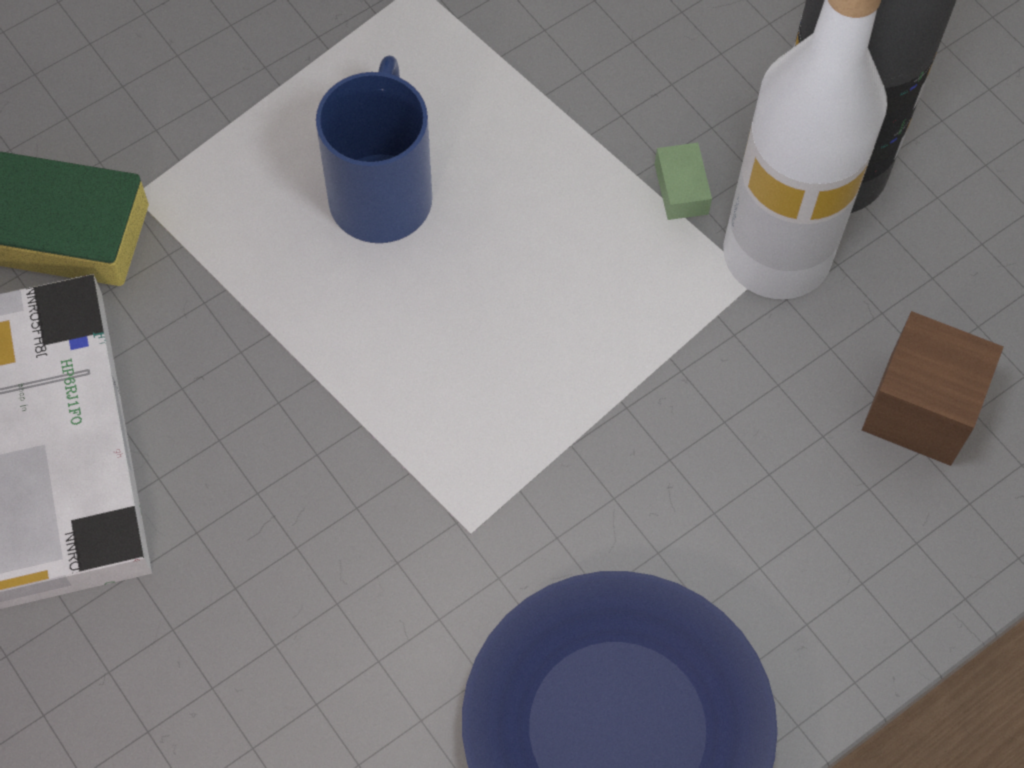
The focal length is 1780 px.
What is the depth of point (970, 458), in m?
1.171
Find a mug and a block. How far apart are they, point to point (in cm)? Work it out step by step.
Mug: pixel (375, 134), depth: about 123.5 cm
Block: pixel (683, 181), depth: about 123.2 cm
Gap across the image: about 21.6 cm
Depth gap = 123.5 - 123.2 = 0.3 cm
Total distance = sqrt(gap across the image^2 + depth gap^2) = sqrt(21.6^2 + 0.3^2) = 21.6 cm
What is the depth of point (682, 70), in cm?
130.0
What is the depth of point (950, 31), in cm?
131.8
